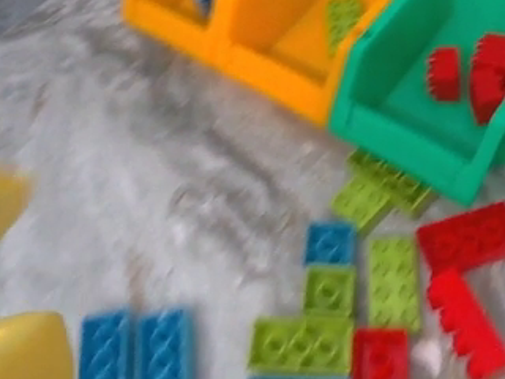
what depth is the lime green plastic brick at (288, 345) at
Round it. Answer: Approx. 0.38 m.
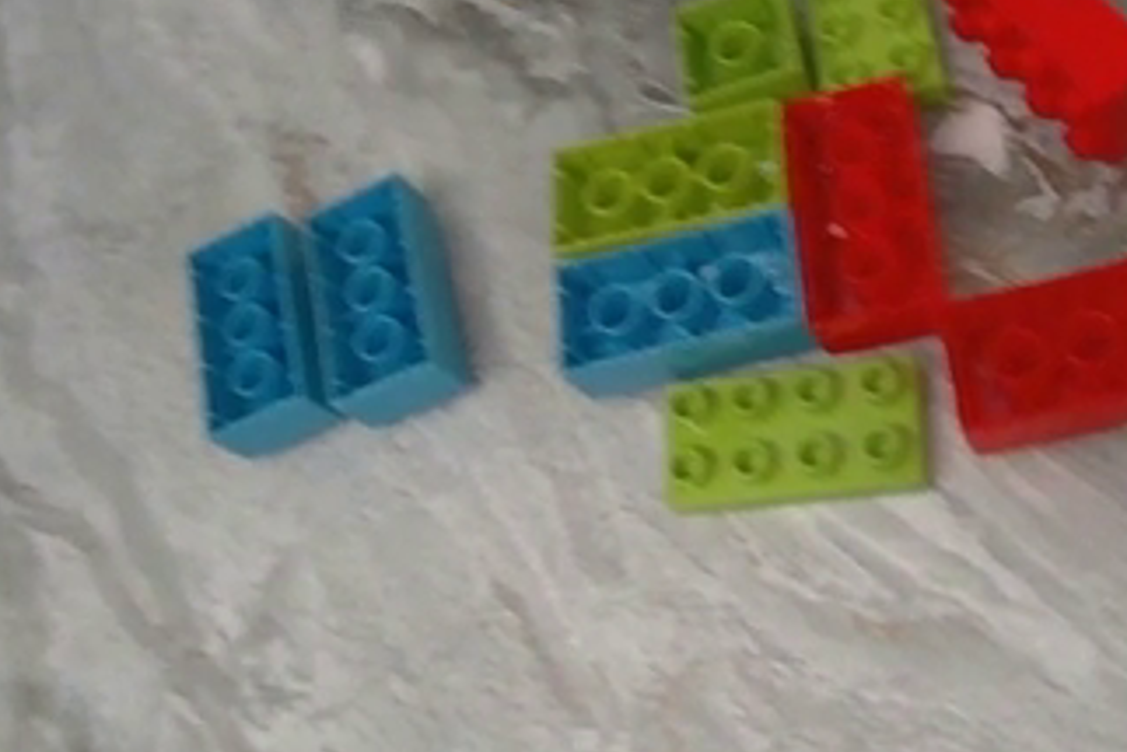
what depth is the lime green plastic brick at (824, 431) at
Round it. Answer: Approx. 0.32 m.
